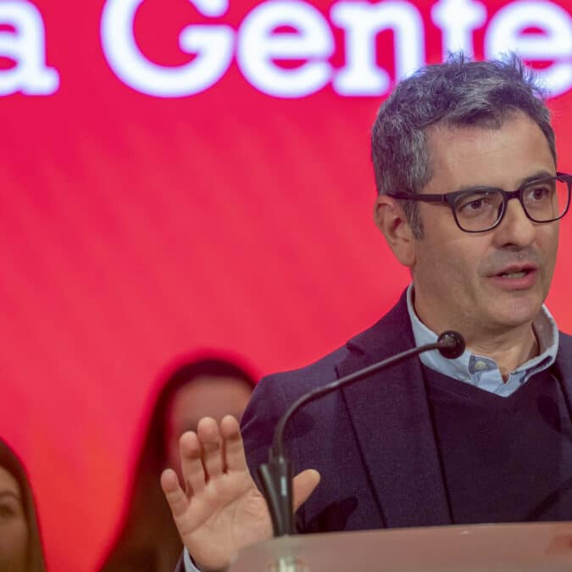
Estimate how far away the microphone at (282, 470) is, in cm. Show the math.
Edges: (457, 332), (272, 531)
Physical size parallel to the image plane ≈ 21.3 cm
Size in the image = √((457 - 272)² + (531 - 332)²) = 272 px
Focal length ≈ 5170 px
Distance = focal length · physical size / size in the image = 5170 · 21.3 / 272 = 404.9 cm
